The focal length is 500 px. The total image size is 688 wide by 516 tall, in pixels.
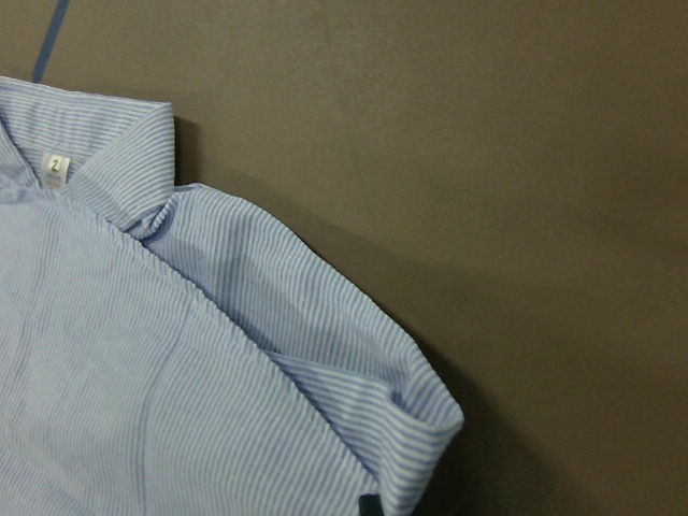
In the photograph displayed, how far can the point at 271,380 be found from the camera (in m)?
0.185

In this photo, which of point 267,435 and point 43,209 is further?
point 43,209

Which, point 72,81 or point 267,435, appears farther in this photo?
point 72,81

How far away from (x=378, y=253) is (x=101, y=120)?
0.164 meters

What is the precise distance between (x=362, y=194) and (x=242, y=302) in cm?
7.0

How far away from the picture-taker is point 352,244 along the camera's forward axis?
0.671ft

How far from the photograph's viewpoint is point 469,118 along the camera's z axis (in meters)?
0.187

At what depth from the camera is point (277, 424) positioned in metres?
0.179

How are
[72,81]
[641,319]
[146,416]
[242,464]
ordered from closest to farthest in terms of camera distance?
[641,319] → [242,464] → [146,416] → [72,81]

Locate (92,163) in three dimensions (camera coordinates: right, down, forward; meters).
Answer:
(-0.126, -0.046, 0.248)

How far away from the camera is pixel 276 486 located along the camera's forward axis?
0.173m

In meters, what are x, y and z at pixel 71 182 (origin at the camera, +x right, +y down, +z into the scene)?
(-0.142, -0.039, 0.258)

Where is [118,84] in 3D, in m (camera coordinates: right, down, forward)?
(-0.123, -0.093, 0.269)

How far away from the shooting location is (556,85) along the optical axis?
0.175 metres

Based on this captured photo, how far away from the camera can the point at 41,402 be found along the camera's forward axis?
249 mm

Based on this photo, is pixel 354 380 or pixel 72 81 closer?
pixel 354 380

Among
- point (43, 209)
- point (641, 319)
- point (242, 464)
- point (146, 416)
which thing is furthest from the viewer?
point (43, 209)

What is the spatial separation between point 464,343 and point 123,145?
0.182 m

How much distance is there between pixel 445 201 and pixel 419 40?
6.6cm

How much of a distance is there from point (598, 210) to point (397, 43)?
0.101 m

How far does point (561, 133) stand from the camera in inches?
6.82

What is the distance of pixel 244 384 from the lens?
0.190 meters

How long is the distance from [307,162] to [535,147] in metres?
0.093
